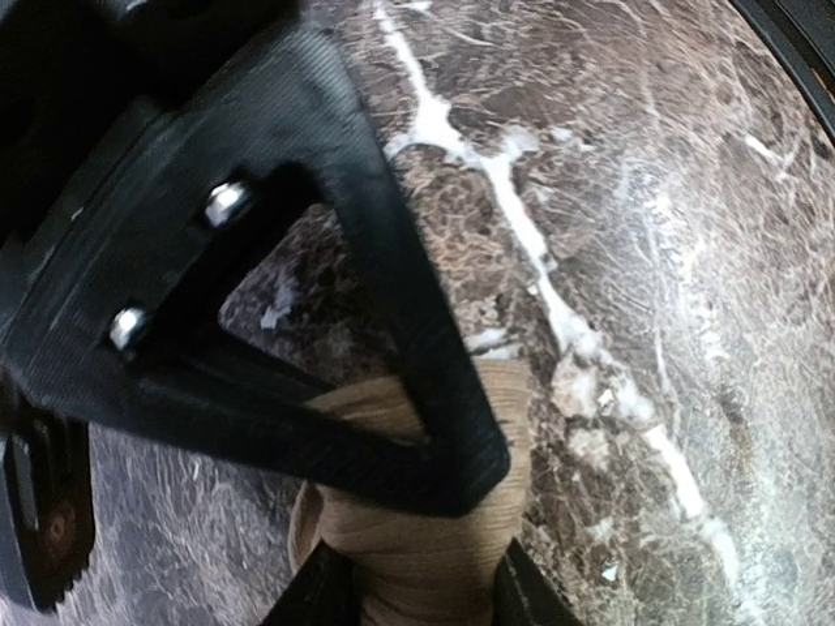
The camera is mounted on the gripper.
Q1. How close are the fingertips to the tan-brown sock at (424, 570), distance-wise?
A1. about 1.7 cm

